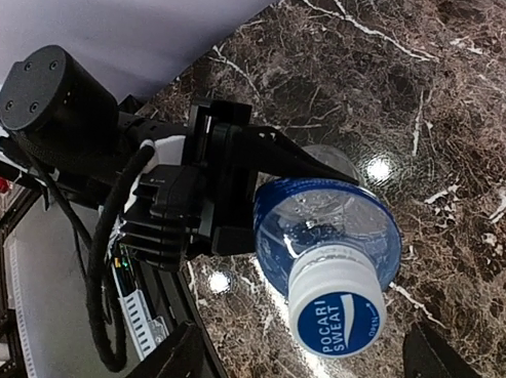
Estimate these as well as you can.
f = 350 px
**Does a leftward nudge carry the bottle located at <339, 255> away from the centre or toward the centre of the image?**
toward the centre

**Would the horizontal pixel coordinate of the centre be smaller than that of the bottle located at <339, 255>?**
yes

